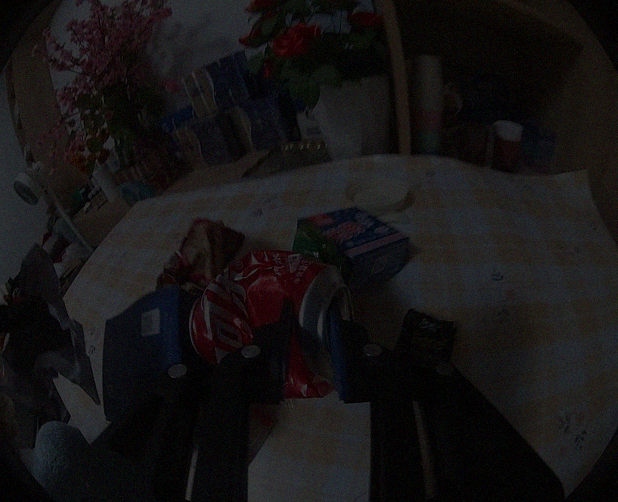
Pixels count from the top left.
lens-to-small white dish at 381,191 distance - 34.2 cm
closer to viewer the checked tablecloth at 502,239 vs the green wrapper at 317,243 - the green wrapper
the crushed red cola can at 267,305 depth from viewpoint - 12.3 cm
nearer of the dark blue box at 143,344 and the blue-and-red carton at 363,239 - the dark blue box
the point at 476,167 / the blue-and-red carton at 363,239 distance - 32.7 cm
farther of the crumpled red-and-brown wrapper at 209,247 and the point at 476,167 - the point at 476,167
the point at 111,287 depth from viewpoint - 32.8 cm
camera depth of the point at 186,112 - 68.8 cm
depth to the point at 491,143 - 35.0 cm
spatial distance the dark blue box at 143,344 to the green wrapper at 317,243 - 16.3 cm
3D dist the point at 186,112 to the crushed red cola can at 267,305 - 88.5 cm
